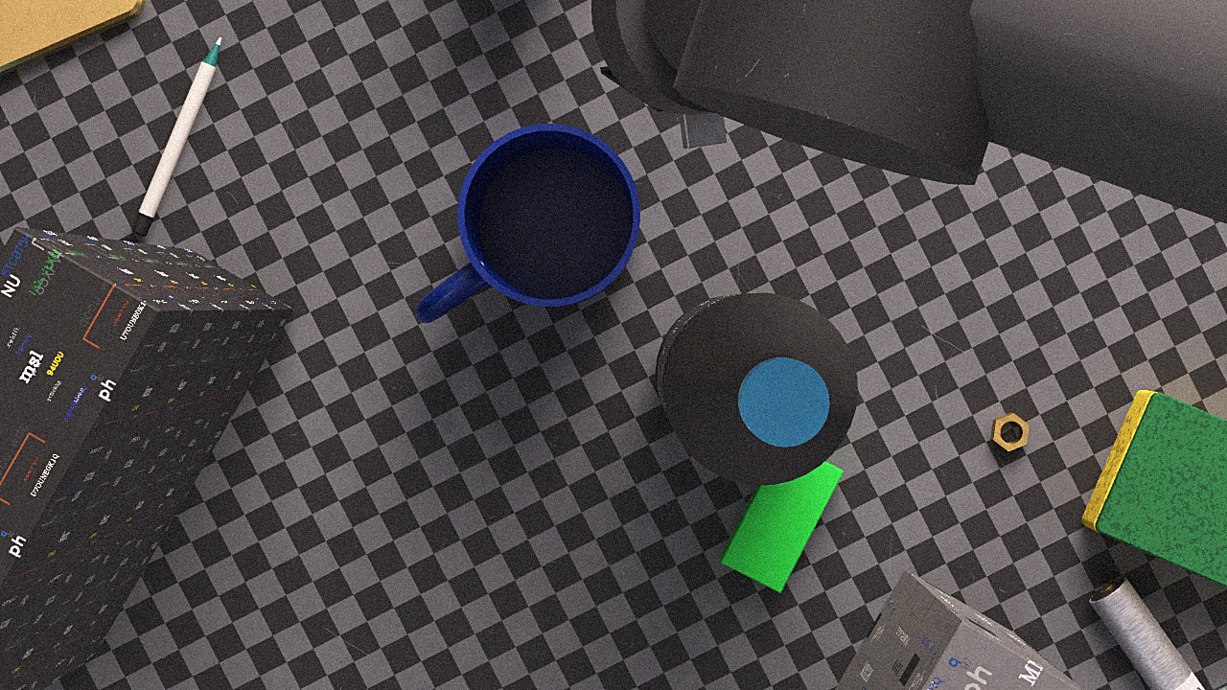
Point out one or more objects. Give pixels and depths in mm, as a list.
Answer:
- nut [1021,436]: 1006 mm
- block [779,526]: 996 mm

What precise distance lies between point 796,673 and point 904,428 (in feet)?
0.424

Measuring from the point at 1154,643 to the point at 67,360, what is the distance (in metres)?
0.540

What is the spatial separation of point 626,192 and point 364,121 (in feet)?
0.451

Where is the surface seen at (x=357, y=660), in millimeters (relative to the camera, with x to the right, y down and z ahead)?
(-124, 153, 1015)

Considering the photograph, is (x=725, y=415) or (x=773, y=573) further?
(x=773, y=573)

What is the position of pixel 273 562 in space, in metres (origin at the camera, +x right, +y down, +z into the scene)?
(-0.164, 0.105, 1.014)

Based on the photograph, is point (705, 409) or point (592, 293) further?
point (592, 293)

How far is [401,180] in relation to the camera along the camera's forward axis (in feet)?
3.317

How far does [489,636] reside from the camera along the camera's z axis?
3.330ft

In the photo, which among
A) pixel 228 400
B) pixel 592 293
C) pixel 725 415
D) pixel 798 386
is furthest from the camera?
pixel 228 400

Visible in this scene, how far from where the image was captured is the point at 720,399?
0.782 m

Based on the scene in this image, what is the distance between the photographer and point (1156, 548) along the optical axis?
97.9cm

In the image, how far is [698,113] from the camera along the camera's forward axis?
0.763m

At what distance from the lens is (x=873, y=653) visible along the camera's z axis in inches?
38.42

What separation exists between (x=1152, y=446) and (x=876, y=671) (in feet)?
0.553

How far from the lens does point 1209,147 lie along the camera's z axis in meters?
0.583

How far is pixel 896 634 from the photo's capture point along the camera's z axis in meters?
0.950
